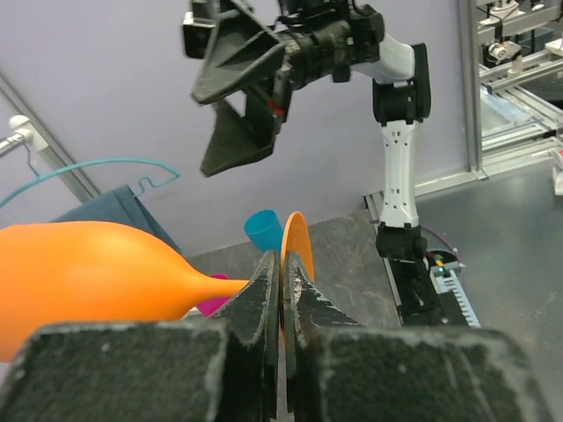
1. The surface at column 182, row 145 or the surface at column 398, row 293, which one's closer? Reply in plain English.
The surface at column 398, row 293, by the look of it.
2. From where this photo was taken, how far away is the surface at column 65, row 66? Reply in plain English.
Around 0.779 meters.
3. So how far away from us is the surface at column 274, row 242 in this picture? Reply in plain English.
The camera is 0.788 meters from the surface at column 274, row 242.
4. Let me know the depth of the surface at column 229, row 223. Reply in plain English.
1.057 meters or so.
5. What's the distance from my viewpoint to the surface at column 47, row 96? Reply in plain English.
Roughly 0.822 meters from the viewpoint.
